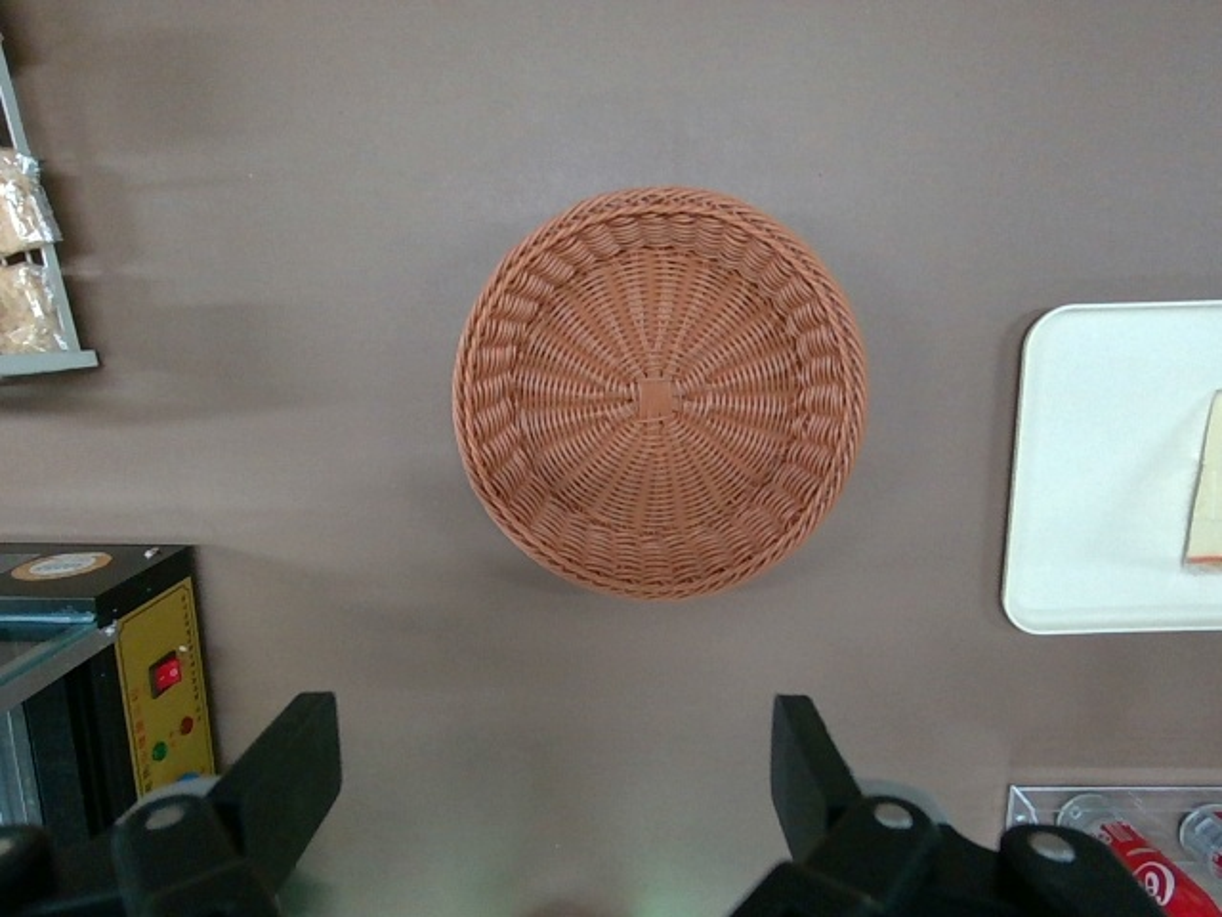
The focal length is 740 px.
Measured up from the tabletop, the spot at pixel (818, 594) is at 0.00 meters.
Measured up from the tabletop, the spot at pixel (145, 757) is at 0.10 meters.
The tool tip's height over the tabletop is 0.43 meters.
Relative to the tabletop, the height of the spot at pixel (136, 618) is 0.09 meters.
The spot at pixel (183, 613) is 0.03 meters above the tabletop.
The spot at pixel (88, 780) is 0.13 meters above the tabletop.
